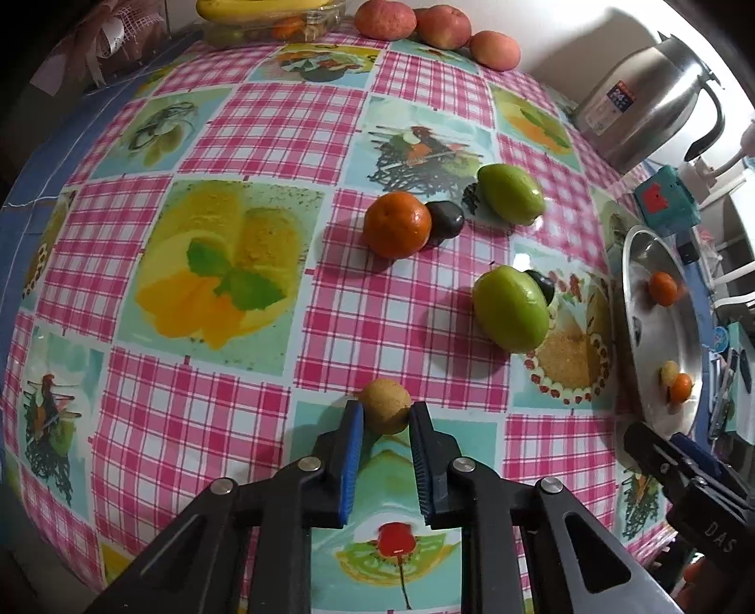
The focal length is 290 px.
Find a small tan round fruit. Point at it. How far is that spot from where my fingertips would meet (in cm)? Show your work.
Where the fingertips would meet: pixel (382, 408), depth ≈ 13.1 cm
Small tan round fruit: pixel (383, 405), depth ≈ 12.4 cm
Forward = object depth - fingertip depth = 12.4 - 13.1 = -0.7 cm
Right of the fingertips ≈ 0.1 cm
Down from the fingertips ≈ -0.3 cm
Straight-line distance = sqrt(forward^2 + right^2 + down^2) = sqrt((-0.7)^2 + 0.1^2 + (-0.3)^2) = 0.8 cm
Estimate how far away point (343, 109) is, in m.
0.185
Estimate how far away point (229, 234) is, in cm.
14.9
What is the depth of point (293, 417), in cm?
13.7
